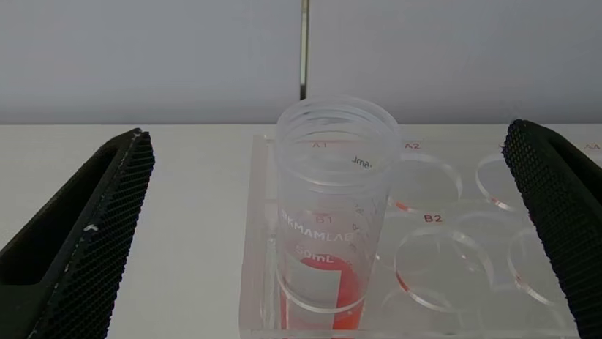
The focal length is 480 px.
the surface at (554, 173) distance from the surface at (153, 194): 210 mm
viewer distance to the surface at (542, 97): 316 mm
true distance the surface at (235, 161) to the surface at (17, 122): 155 mm
